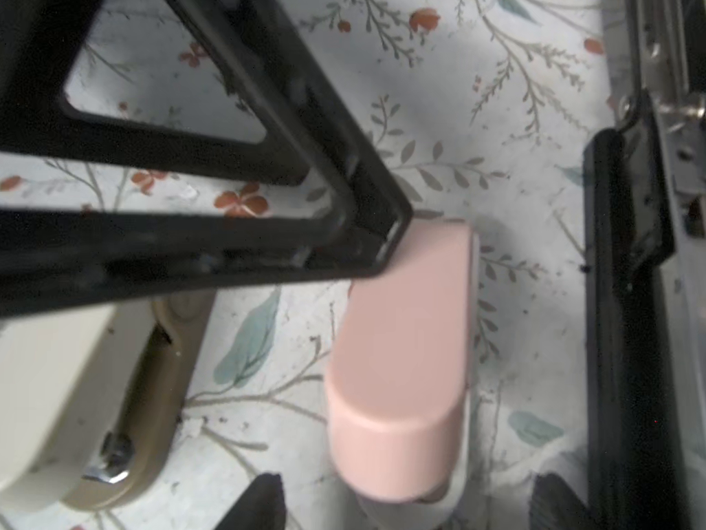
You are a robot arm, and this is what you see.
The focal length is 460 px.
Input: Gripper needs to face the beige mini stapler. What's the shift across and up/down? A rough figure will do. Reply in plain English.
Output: Needs 7 cm to the left and 2 cm up to point at the beige mini stapler.
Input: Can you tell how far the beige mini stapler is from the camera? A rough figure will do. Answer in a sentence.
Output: Its depth is about 9 cm.
